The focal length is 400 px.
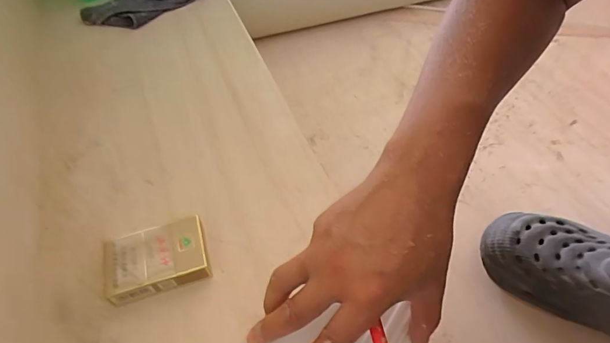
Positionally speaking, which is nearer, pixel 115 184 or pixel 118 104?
pixel 115 184

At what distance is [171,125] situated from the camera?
48.0 cm

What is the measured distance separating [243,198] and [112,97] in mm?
252

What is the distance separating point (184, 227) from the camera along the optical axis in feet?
1.201

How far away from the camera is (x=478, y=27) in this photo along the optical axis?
0.301 m

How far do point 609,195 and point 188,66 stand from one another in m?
0.630

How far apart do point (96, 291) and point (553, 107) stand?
2.449 feet

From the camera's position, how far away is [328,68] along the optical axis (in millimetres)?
779

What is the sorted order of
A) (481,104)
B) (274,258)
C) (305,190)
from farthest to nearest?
(305,190) > (274,258) > (481,104)

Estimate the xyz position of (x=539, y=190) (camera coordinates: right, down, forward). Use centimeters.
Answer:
(35.4, 2.9, 60.3)

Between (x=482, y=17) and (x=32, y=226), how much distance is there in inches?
17.70

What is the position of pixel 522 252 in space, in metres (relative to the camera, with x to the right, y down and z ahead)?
(0.262, 0.097, 0.480)

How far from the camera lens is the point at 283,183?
1.397ft

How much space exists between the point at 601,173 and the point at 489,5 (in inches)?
18.03

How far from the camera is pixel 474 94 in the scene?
285 mm

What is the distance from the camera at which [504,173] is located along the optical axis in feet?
2.037

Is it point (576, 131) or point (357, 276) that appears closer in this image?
point (357, 276)

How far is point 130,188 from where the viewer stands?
42.6 cm

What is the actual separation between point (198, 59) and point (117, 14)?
186 millimetres

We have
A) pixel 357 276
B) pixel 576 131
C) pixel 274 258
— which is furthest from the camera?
pixel 576 131

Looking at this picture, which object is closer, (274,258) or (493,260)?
(274,258)

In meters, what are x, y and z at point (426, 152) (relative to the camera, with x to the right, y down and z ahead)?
(0.083, -0.013, 0.271)

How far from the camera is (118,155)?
45.5 cm
